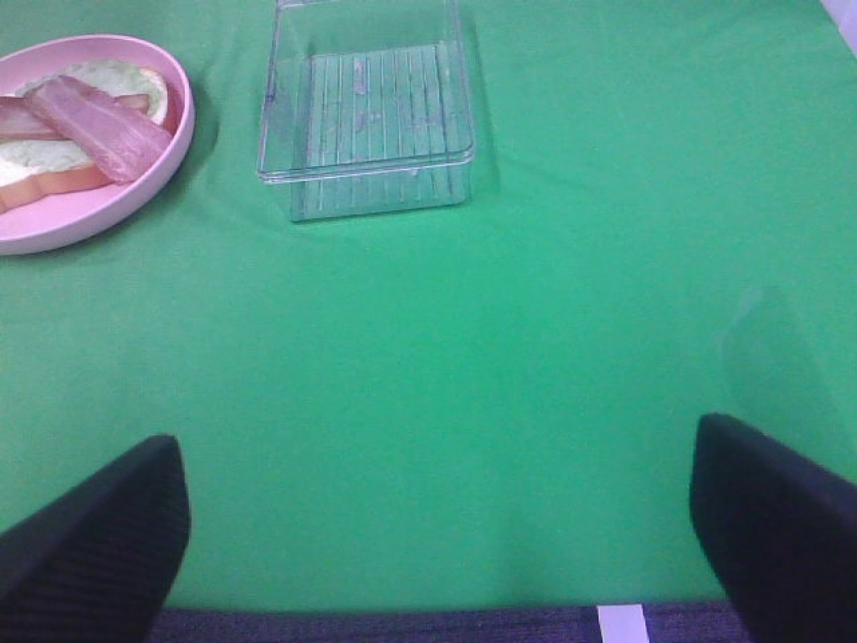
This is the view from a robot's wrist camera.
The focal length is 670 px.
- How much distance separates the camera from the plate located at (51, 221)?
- Estimated at 17.6 in.
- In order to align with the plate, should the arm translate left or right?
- Confirmed: left.
